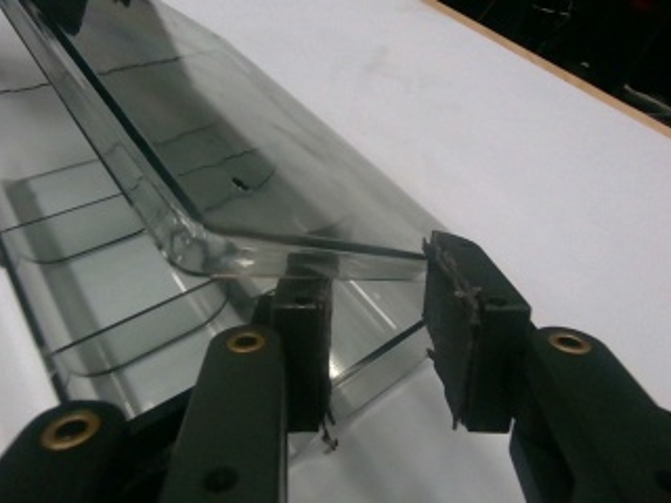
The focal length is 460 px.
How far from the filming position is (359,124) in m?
0.295

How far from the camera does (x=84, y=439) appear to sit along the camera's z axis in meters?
0.055

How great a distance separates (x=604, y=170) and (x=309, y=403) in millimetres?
301

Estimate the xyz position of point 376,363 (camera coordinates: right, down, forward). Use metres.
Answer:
(0.016, 0.044, 0.178)

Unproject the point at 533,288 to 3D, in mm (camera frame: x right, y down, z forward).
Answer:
(96, 18, 220)

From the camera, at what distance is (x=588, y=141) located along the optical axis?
32.7 cm

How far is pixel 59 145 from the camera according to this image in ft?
0.774

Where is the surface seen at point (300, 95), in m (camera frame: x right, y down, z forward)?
(-0.023, -0.106, 0.307)

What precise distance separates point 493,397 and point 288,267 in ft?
0.155

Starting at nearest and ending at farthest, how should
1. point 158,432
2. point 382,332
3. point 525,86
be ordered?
point 158,432, point 382,332, point 525,86

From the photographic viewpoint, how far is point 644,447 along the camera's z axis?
0.170 ft

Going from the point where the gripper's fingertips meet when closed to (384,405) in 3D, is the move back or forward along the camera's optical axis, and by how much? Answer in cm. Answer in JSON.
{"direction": "forward", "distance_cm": 5.5}

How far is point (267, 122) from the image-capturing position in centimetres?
27.3

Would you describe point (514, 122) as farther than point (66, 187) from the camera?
Yes

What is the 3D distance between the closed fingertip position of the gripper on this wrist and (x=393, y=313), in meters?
0.085

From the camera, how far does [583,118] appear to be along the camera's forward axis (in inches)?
13.77

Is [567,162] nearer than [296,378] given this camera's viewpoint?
No

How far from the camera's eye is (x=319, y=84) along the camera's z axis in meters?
0.322

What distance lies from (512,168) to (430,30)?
20.7 centimetres

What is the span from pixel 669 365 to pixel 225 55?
1.054ft

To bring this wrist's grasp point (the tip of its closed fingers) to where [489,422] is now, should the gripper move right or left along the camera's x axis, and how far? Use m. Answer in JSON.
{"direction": "right", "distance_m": 0.019}

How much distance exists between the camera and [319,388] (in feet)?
0.260

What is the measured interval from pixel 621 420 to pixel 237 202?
0.188 metres

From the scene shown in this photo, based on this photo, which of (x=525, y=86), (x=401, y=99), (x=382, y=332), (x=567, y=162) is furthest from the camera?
(x=525, y=86)

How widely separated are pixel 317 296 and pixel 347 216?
0.502 ft

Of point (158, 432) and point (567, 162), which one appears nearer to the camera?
point (158, 432)

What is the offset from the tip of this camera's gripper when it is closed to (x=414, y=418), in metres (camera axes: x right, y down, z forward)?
(0.020, 0.054, 0.054)
